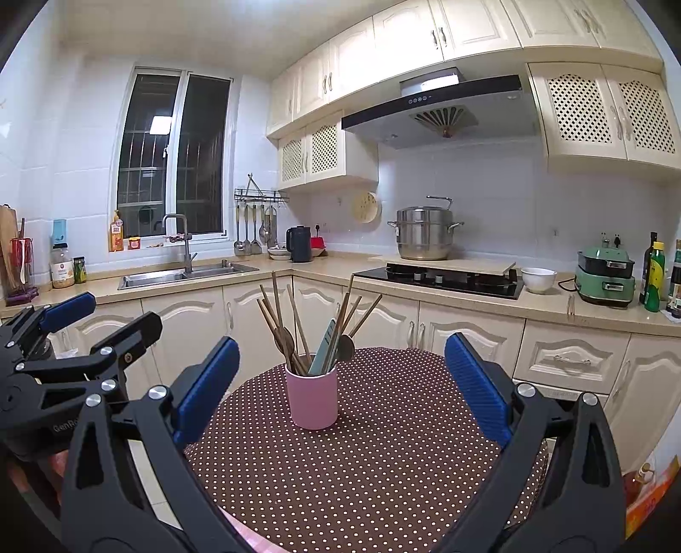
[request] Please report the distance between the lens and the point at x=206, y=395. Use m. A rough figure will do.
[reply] 0.08 m
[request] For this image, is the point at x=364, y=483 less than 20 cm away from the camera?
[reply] no
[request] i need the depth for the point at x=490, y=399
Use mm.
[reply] 70 mm
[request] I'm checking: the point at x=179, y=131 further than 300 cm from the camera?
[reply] no
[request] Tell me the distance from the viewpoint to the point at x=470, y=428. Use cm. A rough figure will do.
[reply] 32 cm
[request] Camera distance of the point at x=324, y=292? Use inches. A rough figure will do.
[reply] 50 in
